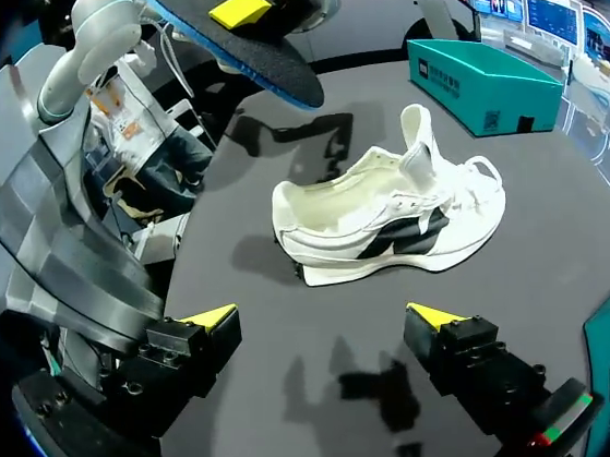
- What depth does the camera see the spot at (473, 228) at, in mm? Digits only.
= 207
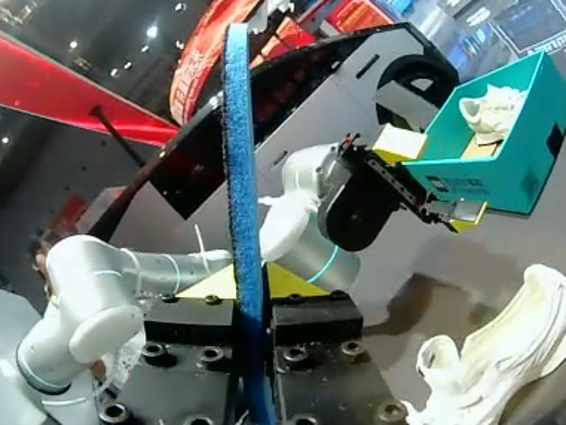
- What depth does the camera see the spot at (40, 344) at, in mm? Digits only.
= 385
